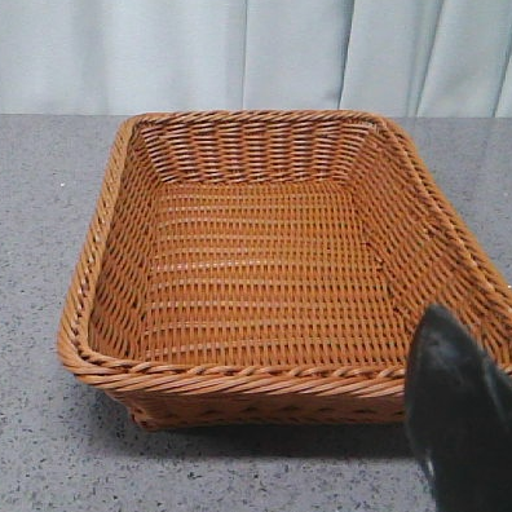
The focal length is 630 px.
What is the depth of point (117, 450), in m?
0.338
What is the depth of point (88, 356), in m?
0.301
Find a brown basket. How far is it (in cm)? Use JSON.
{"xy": [266, 256], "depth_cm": 48.0}
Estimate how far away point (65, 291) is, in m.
0.455
